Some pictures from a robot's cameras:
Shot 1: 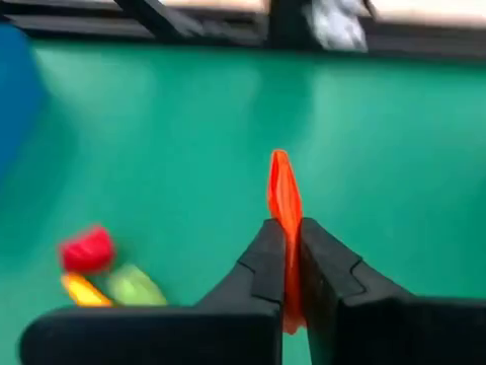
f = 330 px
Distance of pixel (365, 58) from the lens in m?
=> 0.388m
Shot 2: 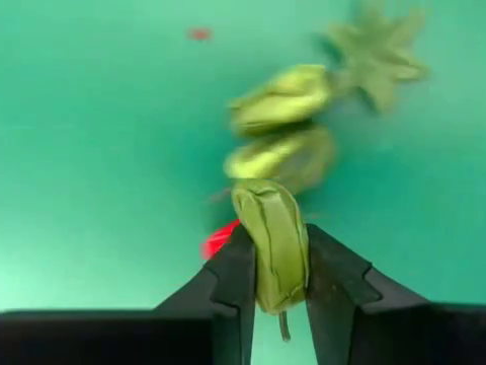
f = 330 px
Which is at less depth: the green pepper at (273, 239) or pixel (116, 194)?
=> The green pepper at (273, 239)
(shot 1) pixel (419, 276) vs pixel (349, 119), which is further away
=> Pixel (349, 119)
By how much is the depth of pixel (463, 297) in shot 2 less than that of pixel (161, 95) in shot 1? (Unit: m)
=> 0.204m
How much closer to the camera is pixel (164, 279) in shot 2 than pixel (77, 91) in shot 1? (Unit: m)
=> 0.182m
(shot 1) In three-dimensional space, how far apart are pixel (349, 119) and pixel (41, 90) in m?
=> 0.321m
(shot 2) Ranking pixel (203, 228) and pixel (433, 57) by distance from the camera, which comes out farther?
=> Pixel (203, 228)
